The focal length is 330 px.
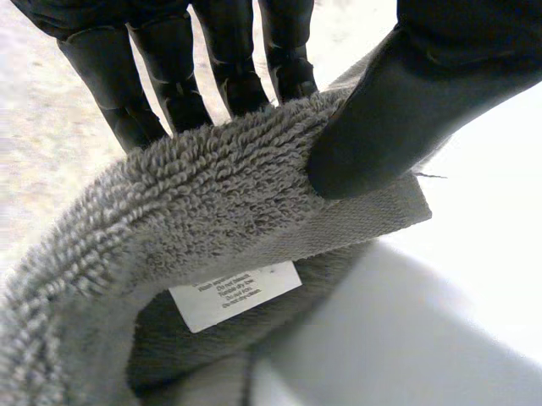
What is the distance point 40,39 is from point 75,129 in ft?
0.50

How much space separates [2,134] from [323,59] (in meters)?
0.65

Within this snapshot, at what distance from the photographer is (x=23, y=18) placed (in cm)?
54.1

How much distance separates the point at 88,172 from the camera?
61.3 centimetres

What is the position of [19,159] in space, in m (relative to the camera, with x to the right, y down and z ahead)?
(-0.435, -0.080, 0.566)

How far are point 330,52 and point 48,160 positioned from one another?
0.64 metres

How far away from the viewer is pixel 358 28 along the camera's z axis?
0.81 meters

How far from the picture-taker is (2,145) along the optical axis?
0.55m

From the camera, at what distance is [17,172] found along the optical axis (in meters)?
0.57

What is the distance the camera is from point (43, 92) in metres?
0.57

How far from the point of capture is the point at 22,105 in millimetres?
556

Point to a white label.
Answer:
[235,293]

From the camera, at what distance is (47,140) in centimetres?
57.9

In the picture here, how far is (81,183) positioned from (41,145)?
0.09 metres

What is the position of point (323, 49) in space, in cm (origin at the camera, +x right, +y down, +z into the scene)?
(12.2, -36.8, 77.8)
